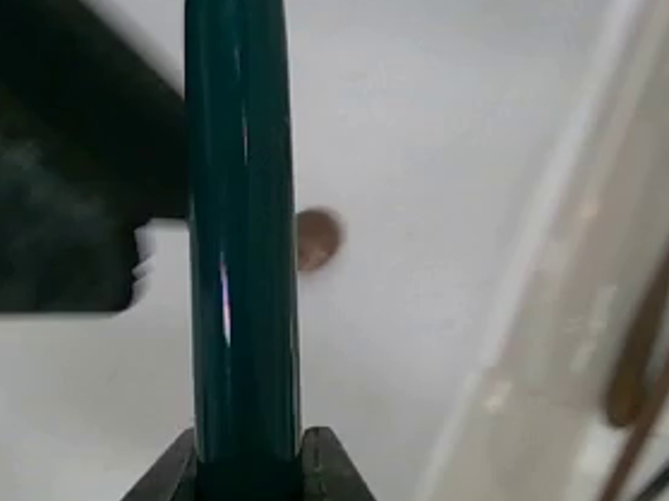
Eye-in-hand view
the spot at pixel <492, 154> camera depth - 378 mm.
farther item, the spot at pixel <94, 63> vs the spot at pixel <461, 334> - The spot at pixel <461, 334>.
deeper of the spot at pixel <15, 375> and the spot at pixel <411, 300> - The spot at pixel <15, 375>.
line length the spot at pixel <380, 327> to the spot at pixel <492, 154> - 81 mm.
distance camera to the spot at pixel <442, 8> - 409 mm.
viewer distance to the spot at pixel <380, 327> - 382 mm.
